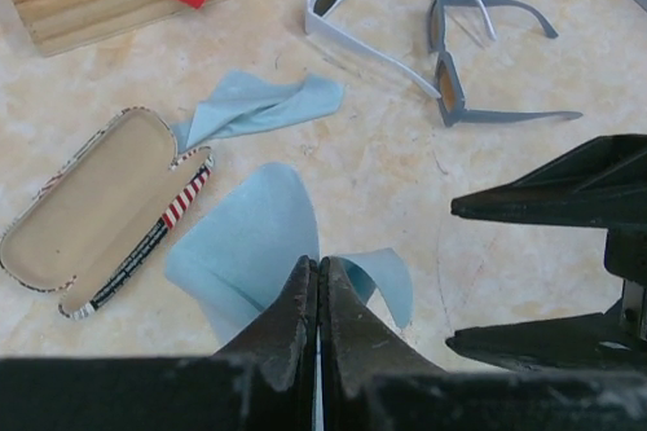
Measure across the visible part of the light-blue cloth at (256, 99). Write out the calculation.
Physical size ~ 13.2 cm
Edges: (195, 113), (334, 82)
Size in pixels = sqrt((334 - 195)**2 + (113 - 82)**2) = 142 px
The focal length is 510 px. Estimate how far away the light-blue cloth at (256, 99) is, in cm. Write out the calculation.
Distance = focal length * physical size / size in pixels = 510 * 13.2 / 142 = 47.4 cm
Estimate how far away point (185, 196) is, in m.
0.367
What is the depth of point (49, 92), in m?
0.442
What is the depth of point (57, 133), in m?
0.429
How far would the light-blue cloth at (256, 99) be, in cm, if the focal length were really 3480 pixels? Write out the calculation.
Distance = focal length * physical size / size in pixels = 3480 * 13.2 / 142 = 323.5 cm
